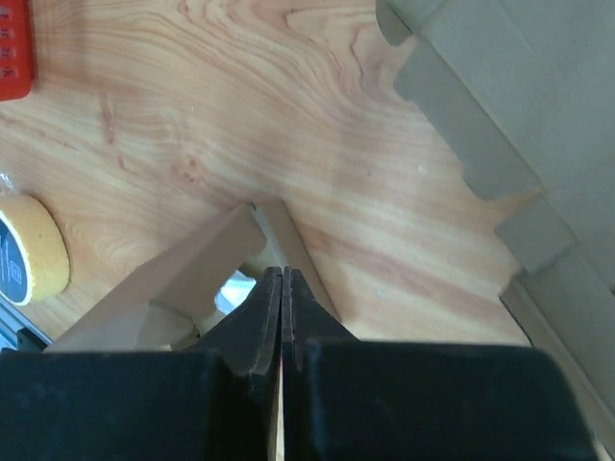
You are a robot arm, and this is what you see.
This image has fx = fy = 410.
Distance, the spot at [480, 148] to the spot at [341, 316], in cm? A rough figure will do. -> 12 centimetres
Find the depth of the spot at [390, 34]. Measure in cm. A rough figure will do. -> 18 centimetres
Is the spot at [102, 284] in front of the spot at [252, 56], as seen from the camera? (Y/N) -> N
